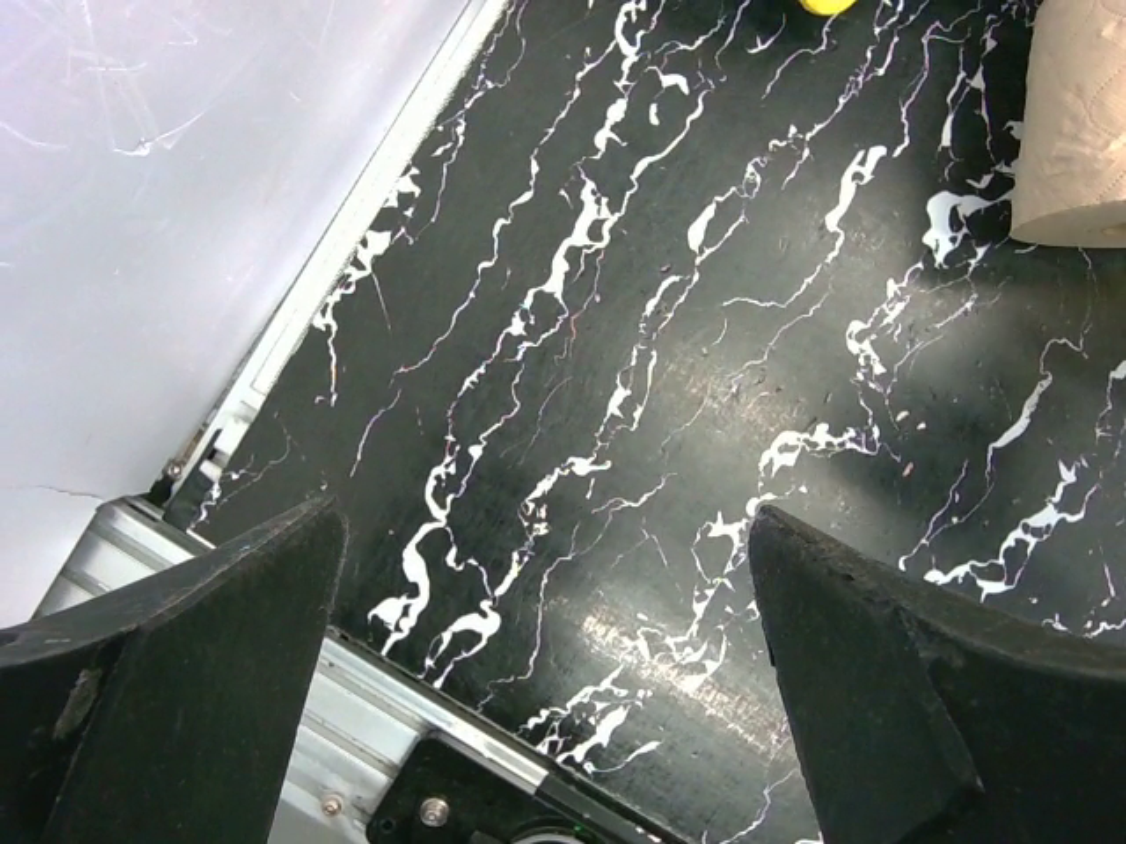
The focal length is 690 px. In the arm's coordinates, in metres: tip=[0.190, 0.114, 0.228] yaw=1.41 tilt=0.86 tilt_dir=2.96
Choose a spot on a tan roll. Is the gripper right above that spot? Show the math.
Tan roll: at (1068, 194)
Where the gripper would land: (541, 459)
Offset right in the picture ≈ 0.229 m
Offset up in the picture ≈ 0.119 m
Picture right, in the arm's axes = (cos(yaw), sin(yaw)) = (cos(1.41), sin(1.41)) = (0.160, 0.987)
Picture up, in the arm's axes = (-sin(yaw), cos(yaw)) = (-0.987, 0.160)
Move = offset right · picture right + offset up · picture up = 0.229 · (0.160, 0.987) + 0.119 · (-0.987, 0.160) = (-0.081, 0.245) m
Target = tip + move = (0.190, 0.114) + (-0.081, 0.245) = (0.109, 0.359) m
Length of the move = √((-0.081)² + 0.245²) = 0.258 m
Lined up (within 0.02 m)? 0.258 ≥ 0.02, so no
